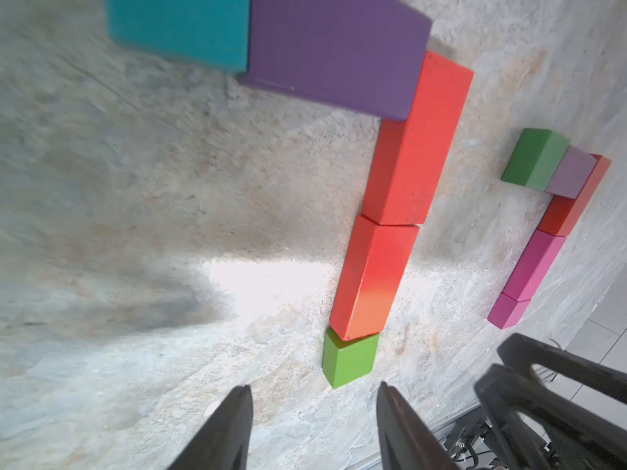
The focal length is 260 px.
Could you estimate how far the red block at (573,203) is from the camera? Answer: Approximately 19.9 cm
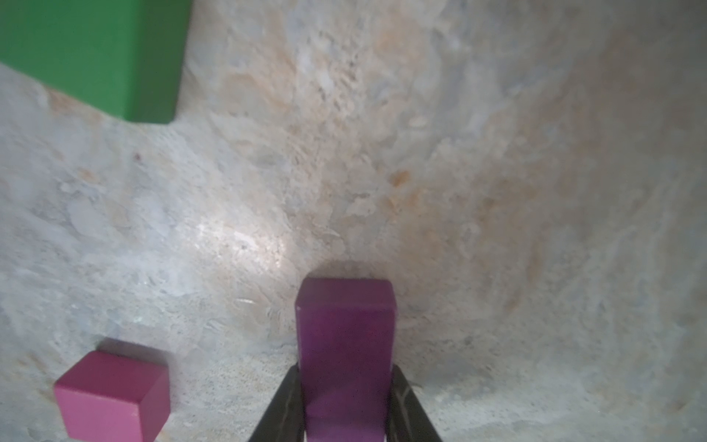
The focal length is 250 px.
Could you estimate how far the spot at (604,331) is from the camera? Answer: Approximately 8.6 cm
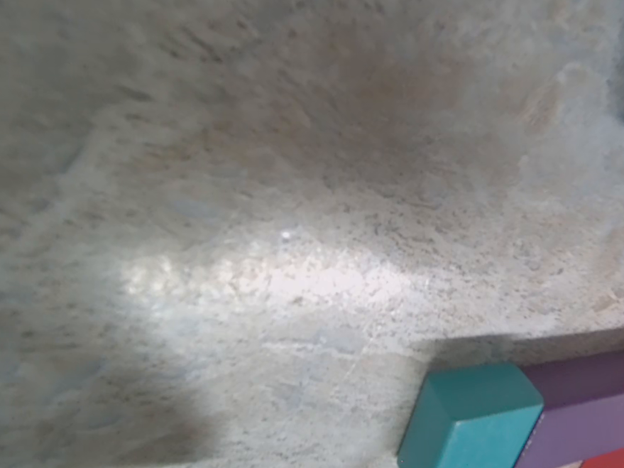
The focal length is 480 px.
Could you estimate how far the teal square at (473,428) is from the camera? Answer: Approximately 10.7 cm
